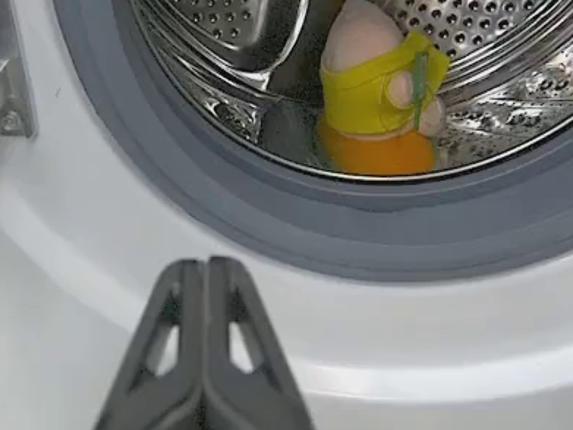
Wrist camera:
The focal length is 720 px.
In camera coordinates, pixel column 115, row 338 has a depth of 424 mm.
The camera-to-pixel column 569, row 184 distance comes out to 402 mm.
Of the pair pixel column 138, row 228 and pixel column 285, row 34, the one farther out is pixel column 285, row 34.
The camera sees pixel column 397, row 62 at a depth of 562 mm.
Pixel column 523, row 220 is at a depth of 397 mm.
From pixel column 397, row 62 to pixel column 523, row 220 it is 208 mm.
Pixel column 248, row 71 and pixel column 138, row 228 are 383 mm apart.
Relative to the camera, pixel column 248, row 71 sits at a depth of 747 mm.
